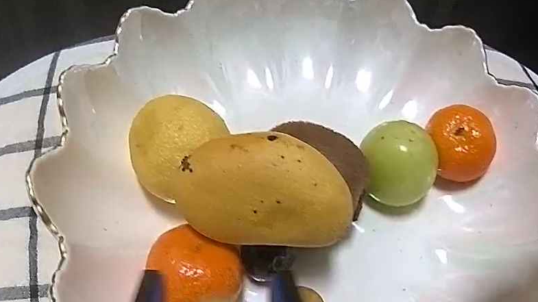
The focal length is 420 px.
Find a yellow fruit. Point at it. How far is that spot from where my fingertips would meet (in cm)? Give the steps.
Where the fingertips would meet: pixel (216, 285), depth ≈ 13.1 cm
Yellow fruit: pixel (173, 135), depth ≈ 20.6 cm
Forward = object depth − fingertip depth = 20.6 − 13.1 = 7.5 cm
Right of the fingertips ≈ -2.1 cm
Down from the fingertips ≈ -5.4 cm
Total distance = √(forward² + right² + down²) = √(7.5² + (-2.1)² + (-5.4)²) = 9.5 cm
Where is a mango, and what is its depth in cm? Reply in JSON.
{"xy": [262, 190], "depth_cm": 16.6}
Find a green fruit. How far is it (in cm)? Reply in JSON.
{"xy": [398, 161], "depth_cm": 21.3}
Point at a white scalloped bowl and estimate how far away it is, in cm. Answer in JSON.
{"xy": [461, 293], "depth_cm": 19.9}
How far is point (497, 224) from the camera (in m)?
0.21
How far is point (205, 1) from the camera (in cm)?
26.7
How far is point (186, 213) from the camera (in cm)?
18.5
